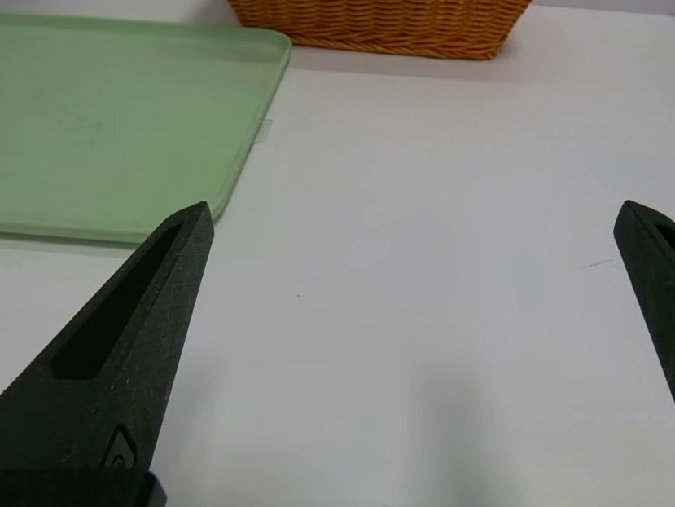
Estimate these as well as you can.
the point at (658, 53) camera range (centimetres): 46
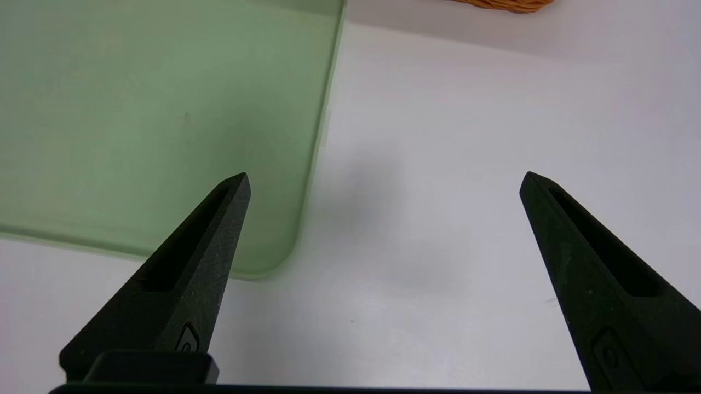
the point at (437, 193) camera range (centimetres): 28
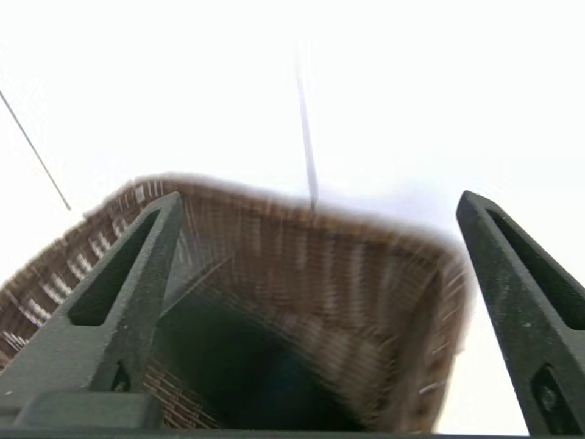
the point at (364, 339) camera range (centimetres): 32
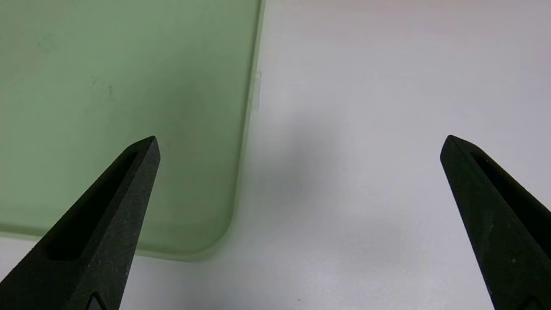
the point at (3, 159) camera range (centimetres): 27
